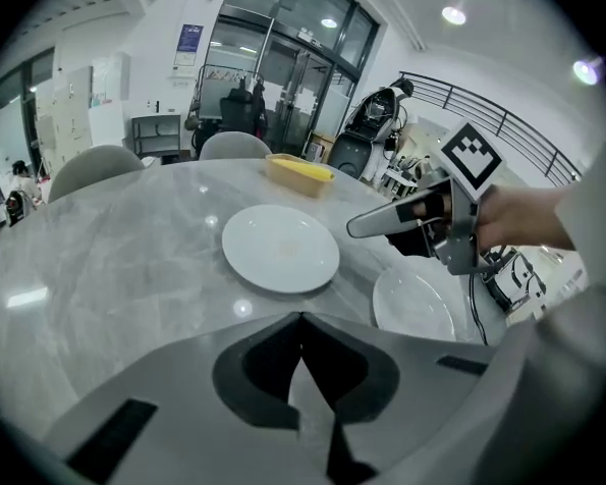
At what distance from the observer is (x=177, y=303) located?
110 millimetres

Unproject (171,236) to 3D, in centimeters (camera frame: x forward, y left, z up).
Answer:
(15.4, 16.1, 0.6)

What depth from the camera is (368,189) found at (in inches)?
22.20

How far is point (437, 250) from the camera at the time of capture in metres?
0.150

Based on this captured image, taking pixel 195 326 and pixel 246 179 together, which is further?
pixel 246 179

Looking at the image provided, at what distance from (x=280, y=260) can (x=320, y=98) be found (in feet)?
14.113

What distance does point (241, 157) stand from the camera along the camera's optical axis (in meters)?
0.469

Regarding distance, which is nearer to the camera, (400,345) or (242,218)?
(400,345)

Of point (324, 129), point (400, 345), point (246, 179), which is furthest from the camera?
point (324, 129)

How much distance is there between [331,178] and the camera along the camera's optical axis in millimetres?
359

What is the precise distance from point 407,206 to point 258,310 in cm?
18.6

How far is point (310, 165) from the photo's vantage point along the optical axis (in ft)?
1.158

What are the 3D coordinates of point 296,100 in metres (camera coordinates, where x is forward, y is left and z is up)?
(2.591, 0.114, 3.081)

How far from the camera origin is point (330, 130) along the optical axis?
3479mm

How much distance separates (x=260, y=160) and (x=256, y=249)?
374 mm

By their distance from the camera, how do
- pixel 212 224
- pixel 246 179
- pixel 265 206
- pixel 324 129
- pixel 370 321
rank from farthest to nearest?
pixel 324 129 → pixel 246 179 → pixel 265 206 → pixel 212 224 → pixel 370 321

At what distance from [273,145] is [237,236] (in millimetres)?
3616

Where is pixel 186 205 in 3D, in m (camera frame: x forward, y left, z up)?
(0.199, 0.180, 0.057)

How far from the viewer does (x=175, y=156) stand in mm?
1834

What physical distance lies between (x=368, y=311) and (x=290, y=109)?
388.0cm

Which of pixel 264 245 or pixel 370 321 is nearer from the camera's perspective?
pixel 370 321

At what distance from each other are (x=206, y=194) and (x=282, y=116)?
3.583m

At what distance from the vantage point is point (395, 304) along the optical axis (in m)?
0.176
